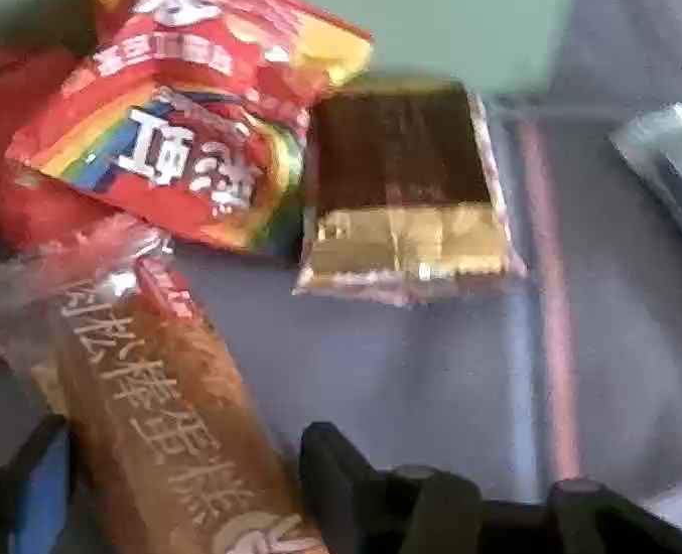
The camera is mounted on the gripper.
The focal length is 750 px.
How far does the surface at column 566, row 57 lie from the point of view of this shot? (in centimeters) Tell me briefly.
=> Estimated at 25.0 cm.
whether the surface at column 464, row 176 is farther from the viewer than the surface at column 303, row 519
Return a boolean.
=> true
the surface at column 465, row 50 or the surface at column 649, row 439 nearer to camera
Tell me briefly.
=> The surface at column 649, row 439.
